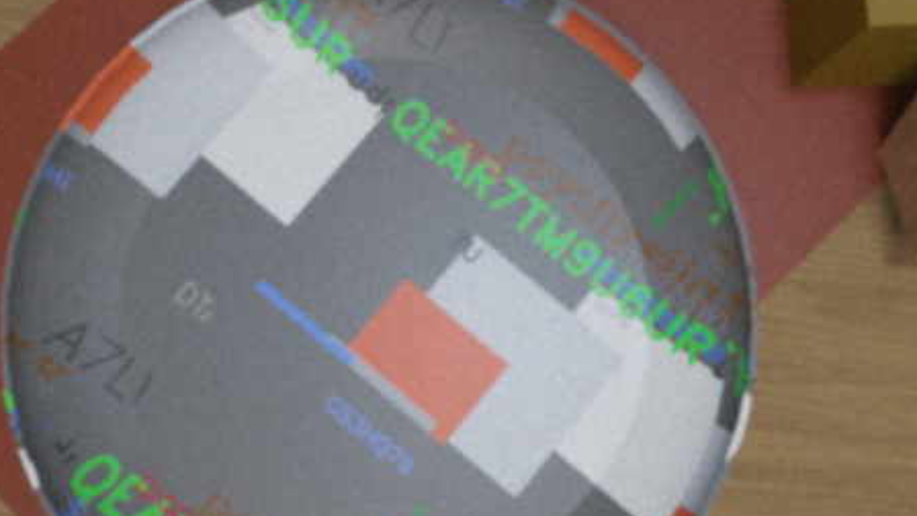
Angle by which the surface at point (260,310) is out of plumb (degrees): 90°
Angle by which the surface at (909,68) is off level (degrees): 90°
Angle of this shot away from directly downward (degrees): 7°
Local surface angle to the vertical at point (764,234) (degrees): 90°
